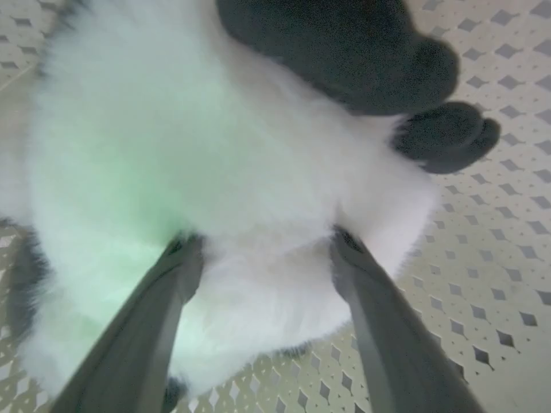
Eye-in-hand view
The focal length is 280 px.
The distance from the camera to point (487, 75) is 11 centimetres.
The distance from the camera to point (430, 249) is 17 centimetres.
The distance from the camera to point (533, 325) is 12 centimetres.
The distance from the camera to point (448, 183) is 16 centimetres.
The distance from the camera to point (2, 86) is 14 centimetres.
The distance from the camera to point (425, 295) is 16 centimetres.
